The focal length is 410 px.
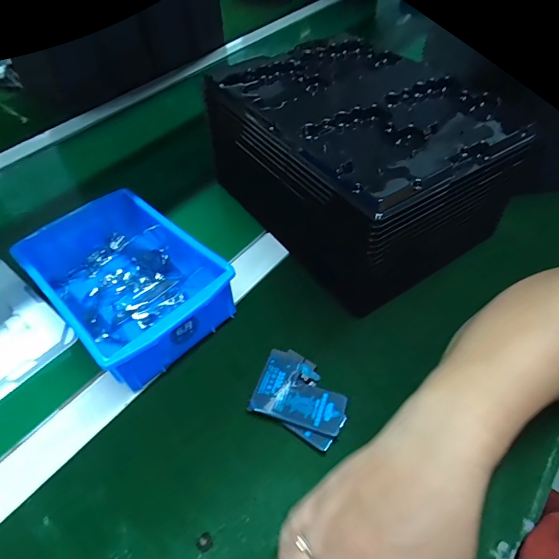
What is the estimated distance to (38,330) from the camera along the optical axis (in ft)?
1.295

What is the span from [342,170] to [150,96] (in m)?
0.531

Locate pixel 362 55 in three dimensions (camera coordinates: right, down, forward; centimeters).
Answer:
(10.1, -27.4, 49.8)

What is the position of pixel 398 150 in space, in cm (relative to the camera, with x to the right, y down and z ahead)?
(10.9, -11.7, 37.2)

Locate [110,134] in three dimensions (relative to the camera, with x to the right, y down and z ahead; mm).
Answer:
(-274, -235, 659)

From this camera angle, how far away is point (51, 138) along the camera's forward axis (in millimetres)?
663

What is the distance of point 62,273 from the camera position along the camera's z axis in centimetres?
44.5

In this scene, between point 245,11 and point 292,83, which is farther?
point 245,11

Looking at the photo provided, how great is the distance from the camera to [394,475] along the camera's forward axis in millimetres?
223

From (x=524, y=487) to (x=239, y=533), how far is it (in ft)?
0.686

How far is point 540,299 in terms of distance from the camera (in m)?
0.294

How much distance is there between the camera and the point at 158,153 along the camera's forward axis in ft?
2.033

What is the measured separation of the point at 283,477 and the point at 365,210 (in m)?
0.212

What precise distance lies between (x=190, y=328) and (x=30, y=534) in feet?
0.603

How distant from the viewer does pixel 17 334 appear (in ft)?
1.300

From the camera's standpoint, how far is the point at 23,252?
408 millimetres

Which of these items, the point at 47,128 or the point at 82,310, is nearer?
the point at 82,310

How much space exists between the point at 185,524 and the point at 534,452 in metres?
0.269

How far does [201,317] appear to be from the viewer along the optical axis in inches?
14.38

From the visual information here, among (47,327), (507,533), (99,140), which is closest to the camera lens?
(507,533)

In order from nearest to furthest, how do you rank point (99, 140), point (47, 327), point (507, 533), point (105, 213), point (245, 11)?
point (507, 533) < point (47, 327) < point (105, 213) < point (99, 140) < point (245, 11)

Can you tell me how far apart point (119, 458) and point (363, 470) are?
0.663 ft
